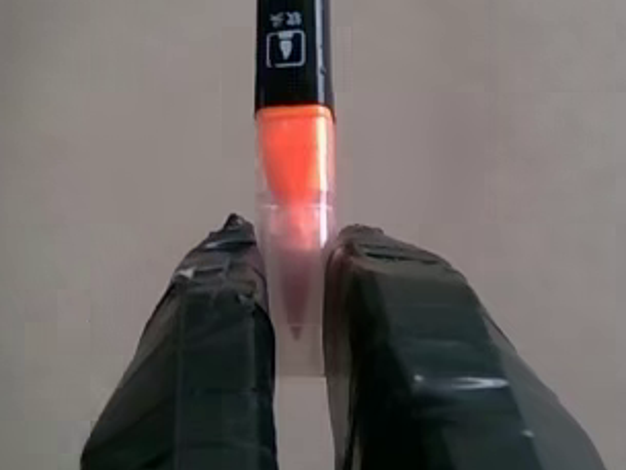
[INFO] the spot at <161, 319> z distance from camera: 7.7 centimetres
[INFO] estimated depth of the spot at <259, 335>: 7.2 centimetres
[INFO] the spot at <255, 393> observed depth: 6.5 centimetres
